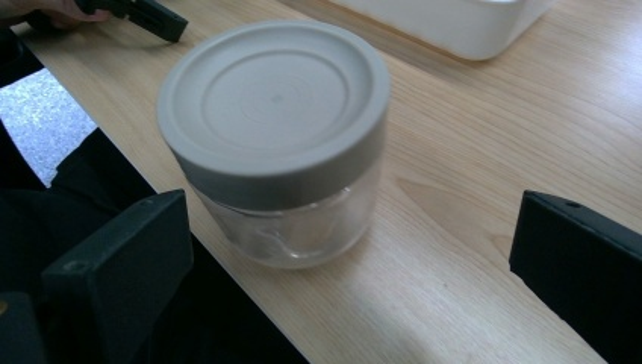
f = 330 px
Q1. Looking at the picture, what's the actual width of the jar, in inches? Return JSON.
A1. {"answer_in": 2.8}

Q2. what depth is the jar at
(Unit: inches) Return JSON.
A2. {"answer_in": 4.1}

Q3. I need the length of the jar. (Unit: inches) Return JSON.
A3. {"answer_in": 3.9}

